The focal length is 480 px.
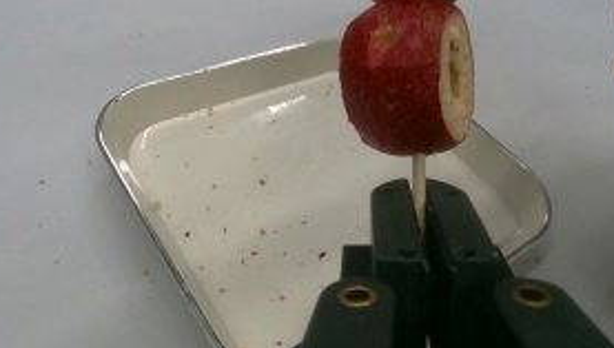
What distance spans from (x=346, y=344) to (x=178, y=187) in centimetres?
15.4

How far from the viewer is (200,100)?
0.234 meters

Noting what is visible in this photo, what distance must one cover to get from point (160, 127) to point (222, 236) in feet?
0.222

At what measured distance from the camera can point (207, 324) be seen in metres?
0.145

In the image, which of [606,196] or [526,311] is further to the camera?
[606,196]

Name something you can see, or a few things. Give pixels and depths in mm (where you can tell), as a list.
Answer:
- thin wooden skewer [420, 178]
- shallow rectangular white metal tray [131, 116]: 216 mm

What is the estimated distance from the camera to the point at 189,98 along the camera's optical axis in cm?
23.1

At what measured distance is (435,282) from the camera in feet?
0.264

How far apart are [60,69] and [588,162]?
273 mm

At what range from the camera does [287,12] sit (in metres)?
0.313

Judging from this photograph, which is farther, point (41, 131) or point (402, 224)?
point (41, 131)

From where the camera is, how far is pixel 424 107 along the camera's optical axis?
7.9 cm

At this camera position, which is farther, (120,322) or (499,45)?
(499,45)

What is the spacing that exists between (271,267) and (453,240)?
0.364ft

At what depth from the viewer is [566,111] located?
0.893 ft

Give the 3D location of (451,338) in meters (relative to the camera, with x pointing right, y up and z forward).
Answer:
(0.023, -0.026, 0.073)

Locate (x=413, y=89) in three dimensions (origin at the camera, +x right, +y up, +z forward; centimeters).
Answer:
(1.8, 1.4, 7.9)

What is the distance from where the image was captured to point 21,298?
6.60 inches
